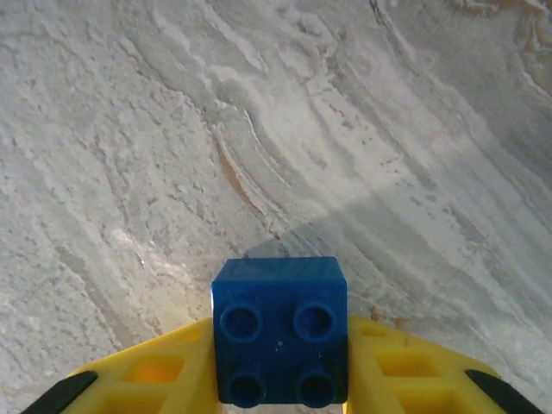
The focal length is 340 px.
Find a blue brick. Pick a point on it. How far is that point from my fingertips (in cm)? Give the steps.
Where the fingertips would meet: pixel (280, 334), depth ≈ 9.3 cm
Blue brick: pixel (280, 308), depth ≈ 7.7 cm
Forward = object depth - fingertip depth = 7.7 - 9.3 = -1.6 cm
Right of the fingertips ≈ 0.0 cm
Down from the fingertips ≈ -1.2 cm
Straight-line distance = √(forward² + right² + down²) = √((-1.6)² + 0.0² + (-1.2)²) = 2.0 cm
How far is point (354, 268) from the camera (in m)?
0.095
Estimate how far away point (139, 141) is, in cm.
9.6
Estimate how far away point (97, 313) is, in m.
0.104
